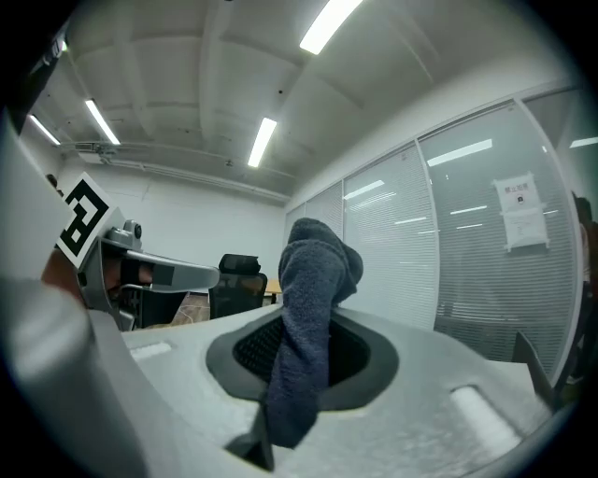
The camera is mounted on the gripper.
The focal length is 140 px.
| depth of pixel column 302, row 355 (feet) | 0.2 |
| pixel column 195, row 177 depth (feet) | 8.5 |
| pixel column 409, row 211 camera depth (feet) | 3.7 |
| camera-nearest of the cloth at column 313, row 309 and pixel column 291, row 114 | cloth at column 313, row 309 |
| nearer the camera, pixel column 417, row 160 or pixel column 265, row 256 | pixel column 417, row 160 |
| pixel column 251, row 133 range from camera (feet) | 8.9 |
